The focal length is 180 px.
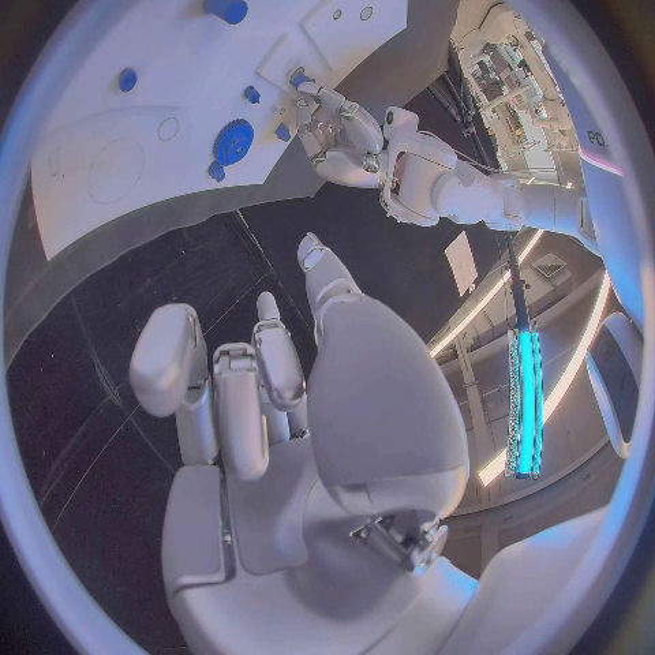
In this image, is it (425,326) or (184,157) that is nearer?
(184,157)

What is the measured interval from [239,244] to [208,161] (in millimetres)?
792

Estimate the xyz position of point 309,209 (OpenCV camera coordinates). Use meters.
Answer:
(-0.068, -0.508, 0.920)

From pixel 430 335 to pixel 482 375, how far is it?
209.3 centimetres

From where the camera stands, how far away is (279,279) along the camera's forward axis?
1.016 m

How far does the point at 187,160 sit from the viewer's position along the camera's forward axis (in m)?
0.161

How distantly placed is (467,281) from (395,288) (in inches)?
23.02

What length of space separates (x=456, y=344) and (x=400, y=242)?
2314 millimetres

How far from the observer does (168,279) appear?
0.612 meters

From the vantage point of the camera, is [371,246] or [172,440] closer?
[172,440]

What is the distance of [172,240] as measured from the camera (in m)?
0.650

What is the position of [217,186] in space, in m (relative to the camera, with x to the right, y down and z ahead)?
(-0.182, -0.197, 0.256)

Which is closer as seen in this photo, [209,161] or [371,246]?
[209,161]

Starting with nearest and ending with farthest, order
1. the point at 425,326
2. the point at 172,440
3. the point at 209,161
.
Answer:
the point at 209,161, the point at 172,440, the point at 425,326

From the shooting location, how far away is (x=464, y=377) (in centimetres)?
208.7

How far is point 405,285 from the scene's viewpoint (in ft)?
3.434

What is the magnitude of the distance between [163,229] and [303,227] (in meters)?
0.807

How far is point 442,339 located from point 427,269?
1619 mm

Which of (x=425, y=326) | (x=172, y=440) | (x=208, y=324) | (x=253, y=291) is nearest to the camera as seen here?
(x=172, y=440)

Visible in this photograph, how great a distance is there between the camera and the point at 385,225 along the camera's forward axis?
3.115 ft

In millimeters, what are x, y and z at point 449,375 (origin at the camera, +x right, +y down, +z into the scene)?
(2036, 629, 2484)

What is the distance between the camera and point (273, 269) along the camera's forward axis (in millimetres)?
1006

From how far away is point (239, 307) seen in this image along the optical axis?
815 millimetres
